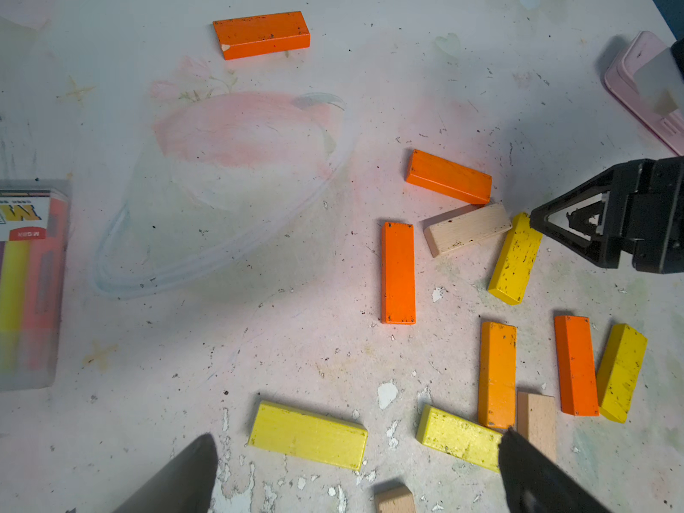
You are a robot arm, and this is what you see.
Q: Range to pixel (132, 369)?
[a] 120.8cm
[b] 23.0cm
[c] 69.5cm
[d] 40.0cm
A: b
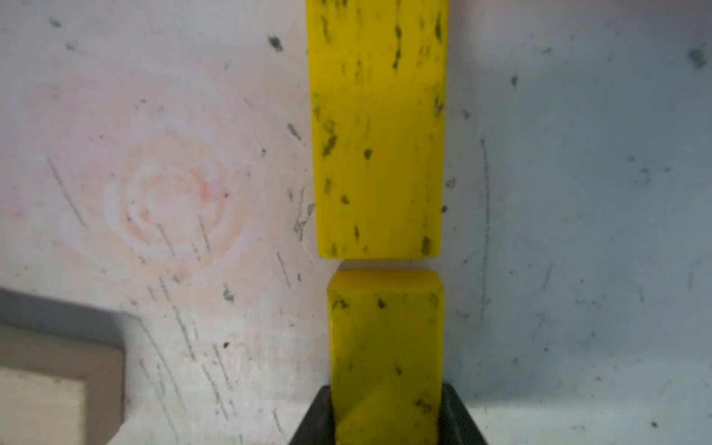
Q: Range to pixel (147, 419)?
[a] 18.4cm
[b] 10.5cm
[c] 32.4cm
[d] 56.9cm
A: b
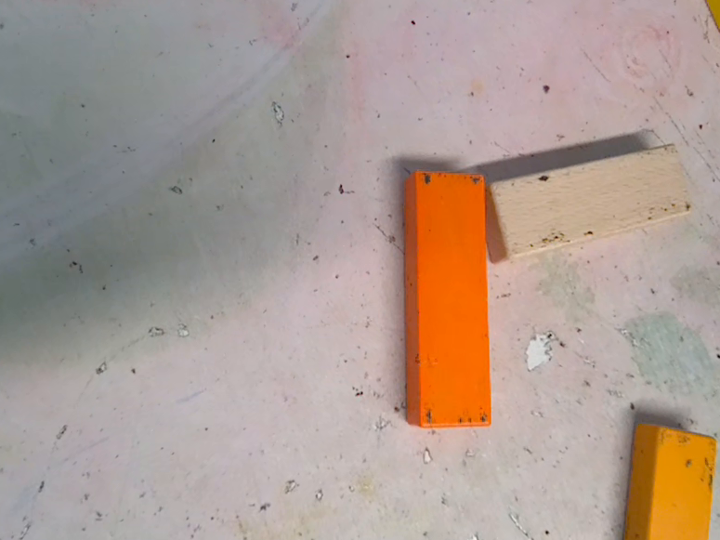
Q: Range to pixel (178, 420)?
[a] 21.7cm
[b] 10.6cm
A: a
